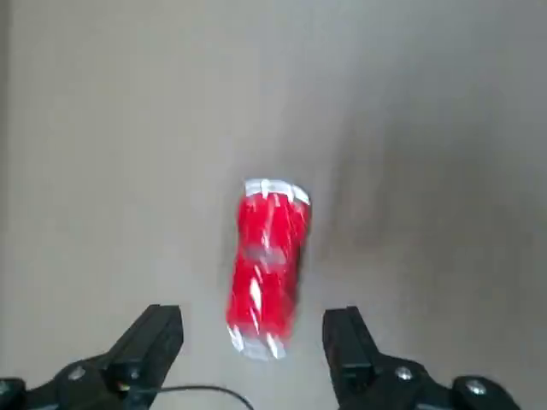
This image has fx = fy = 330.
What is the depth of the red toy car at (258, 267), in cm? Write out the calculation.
Real size ≈ 4.3 cm
Endpoints: (234, 264), (299, 273)
Apparent size = √((299 − 234)² + (273 − 264)²) = 66 px
Depth = focal length × real size ÷ apparent size = 330 × 4.3 ÷ 66 = 21.5 cm
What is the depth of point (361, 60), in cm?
20.5
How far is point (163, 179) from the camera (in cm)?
23.5
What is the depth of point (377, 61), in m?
0.203
